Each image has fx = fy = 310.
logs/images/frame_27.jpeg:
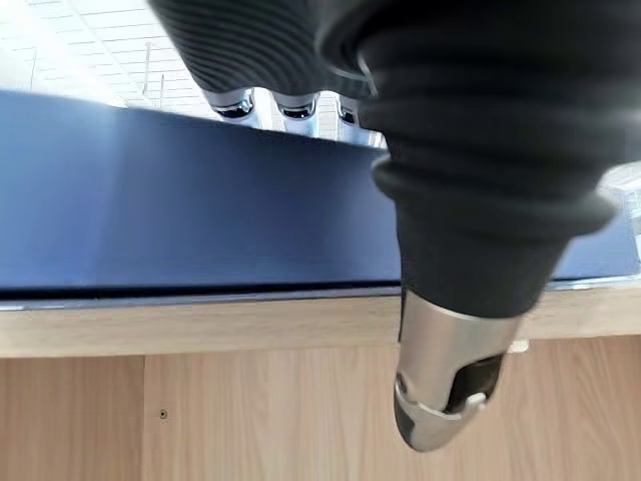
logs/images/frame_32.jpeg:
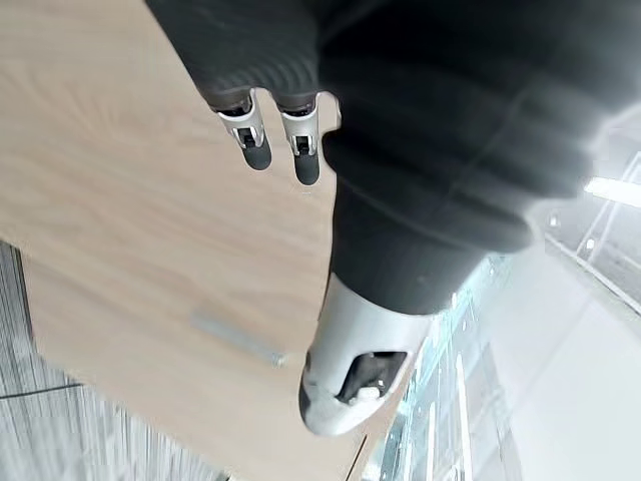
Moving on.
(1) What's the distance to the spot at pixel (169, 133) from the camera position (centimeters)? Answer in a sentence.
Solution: Looking through the camera, the spot at pixel (169, 133) is about 42.9 cm away.
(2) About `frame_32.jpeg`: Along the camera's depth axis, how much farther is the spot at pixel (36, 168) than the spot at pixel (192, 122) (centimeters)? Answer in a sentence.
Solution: From the camera, the spot at pixel (36, 168) is more distant than the spot at pixel (192, 122) by 12.4 cm.
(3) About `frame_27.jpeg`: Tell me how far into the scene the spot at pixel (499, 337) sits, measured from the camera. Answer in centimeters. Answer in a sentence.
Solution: Relative to the camera, the spot at pixel (499, 337) sits at a depth of 6.9 cm.
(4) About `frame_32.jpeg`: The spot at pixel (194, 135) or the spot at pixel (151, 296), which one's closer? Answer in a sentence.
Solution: When the spot at pixel (151, 296) and the spot at pixel (194, 135) are compared by distance to the camera, the closer is the spot at pixel (194, 135).
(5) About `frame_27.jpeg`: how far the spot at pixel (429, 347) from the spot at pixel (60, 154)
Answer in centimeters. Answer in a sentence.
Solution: The vector from the spot at pixel (429, 347) to the spot at pixel (60, 154) has a length of 10.6 cm.
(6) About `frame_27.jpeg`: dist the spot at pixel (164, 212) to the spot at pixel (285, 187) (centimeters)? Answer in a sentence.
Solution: The spot at pixel (164, 212) and the spot at pixel (285, 187) are 3.4 cm apart.
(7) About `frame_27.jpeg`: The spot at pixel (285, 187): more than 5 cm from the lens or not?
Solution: Yes.
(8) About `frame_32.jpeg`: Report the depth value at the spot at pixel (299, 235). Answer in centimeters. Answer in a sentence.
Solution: The camera is separated from the spot at pixel (299, 235) by 41.9 cm.
